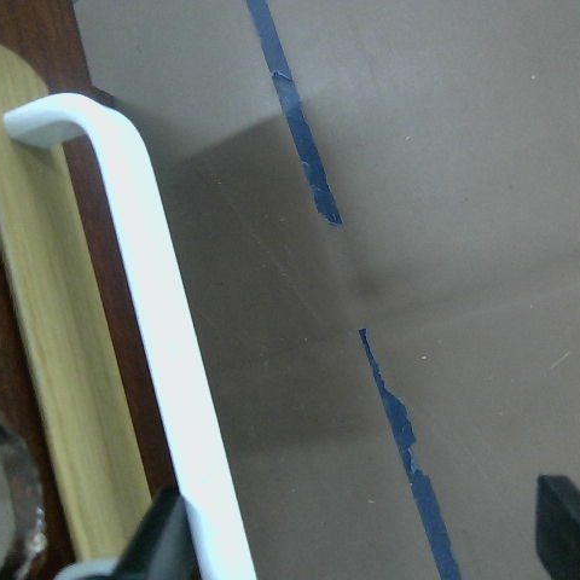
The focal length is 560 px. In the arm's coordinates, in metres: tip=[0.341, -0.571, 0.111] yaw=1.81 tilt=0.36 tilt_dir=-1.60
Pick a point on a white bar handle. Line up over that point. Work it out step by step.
White bar handle: pixel (162, 338)
Where the gripper would land: (427, 412)
Offset right in the image ≈ -0.039 m
Offset up in the image ≈ 0.049 m
Image right, in the arm's axes = (cos(yaw), sin(yaw)) = (cos(1.81), sin(1.81)) = (-0.237, 0.972)
Image up, in the arm's axes = (-sin(yaw), cos(yaw)) = (-0.972, -0.237)
Move = offset right × image right + offset up × image up = -0.039 × (-0.237, 0.972) + 0.049 × (-0.972, -0.237) = (-0.038, -0.050) m
Goal = tip + move = (0.341, -0.571) + (-0.038, -0.050) = (0.303, -0.621) m
Length of the move = √((-0.038)² + (-0.050)²) = 0.063 m
Lined up already (within 0.02 m)? 0.063 ≥ 0.02, so no
